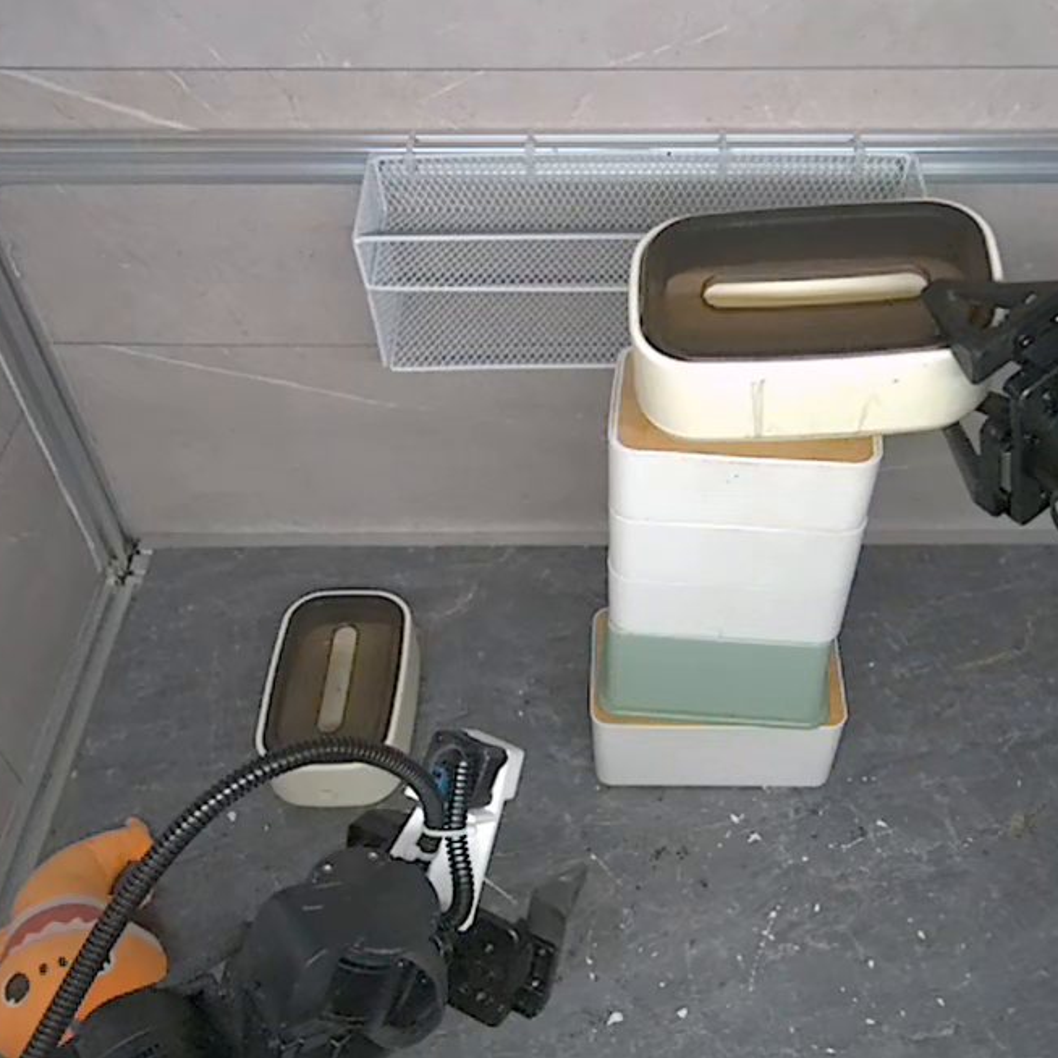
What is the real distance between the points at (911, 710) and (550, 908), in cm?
59.8
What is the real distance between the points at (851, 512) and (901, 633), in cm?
38.5
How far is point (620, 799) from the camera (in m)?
1.04
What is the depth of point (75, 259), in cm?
102.5
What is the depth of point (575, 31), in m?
0.88
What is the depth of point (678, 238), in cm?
66.1
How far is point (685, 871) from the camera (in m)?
0.99
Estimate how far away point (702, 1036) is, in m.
0.90
